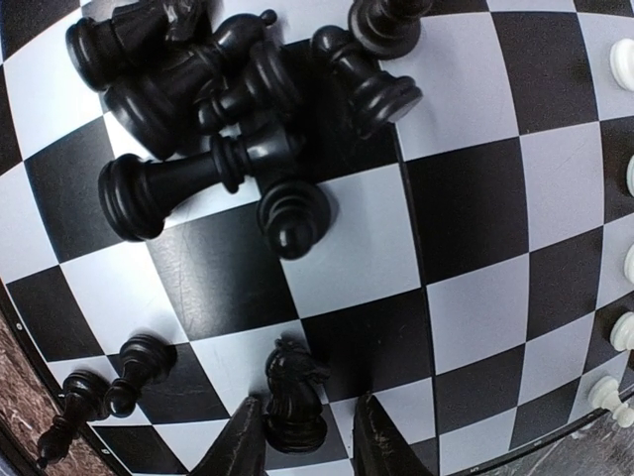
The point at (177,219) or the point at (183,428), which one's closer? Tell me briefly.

The point at (177,219) is nearer.

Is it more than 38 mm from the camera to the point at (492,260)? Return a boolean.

true

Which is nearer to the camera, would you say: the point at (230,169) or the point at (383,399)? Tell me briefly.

The point at (230,169), it seems.

